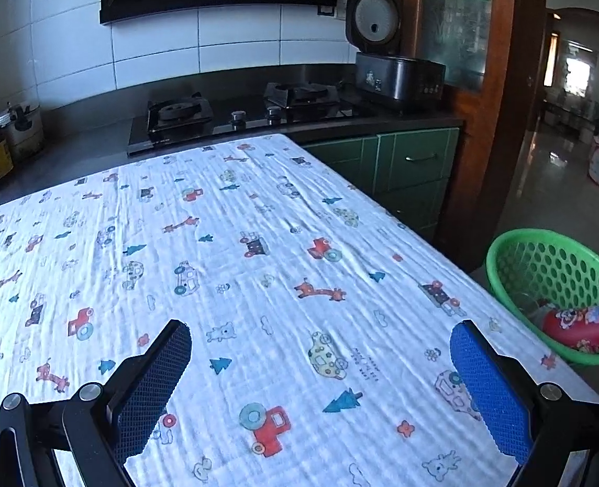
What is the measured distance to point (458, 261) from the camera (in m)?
1.324

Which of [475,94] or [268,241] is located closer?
[268,241]

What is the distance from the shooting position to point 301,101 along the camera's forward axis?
0.992m

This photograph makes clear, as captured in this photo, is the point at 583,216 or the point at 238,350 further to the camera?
the point at 583,216

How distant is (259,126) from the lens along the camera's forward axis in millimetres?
817

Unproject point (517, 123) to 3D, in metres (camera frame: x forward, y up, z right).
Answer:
(0.985, 0.464, 0.842)

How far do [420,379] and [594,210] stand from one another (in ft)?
10.272

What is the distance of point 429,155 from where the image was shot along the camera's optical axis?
1.043 meters

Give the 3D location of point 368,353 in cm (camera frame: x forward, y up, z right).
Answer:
(25.8, -9.3, 5.7)

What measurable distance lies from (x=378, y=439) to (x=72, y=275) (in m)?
0.378

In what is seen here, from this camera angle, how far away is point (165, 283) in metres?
0.327

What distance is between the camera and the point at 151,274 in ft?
1.106

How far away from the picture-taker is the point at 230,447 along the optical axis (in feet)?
0.629

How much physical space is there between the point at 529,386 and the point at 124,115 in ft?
4.190

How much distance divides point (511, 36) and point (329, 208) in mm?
951

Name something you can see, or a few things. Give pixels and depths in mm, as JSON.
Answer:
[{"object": "red cup", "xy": [580, 321], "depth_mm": 259}, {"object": "table", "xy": [214, 261], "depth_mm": 357}, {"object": "basket", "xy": [507, 256], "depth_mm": 428}]

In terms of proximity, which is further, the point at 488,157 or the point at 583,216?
the point at 583,216

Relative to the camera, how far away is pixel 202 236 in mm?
396
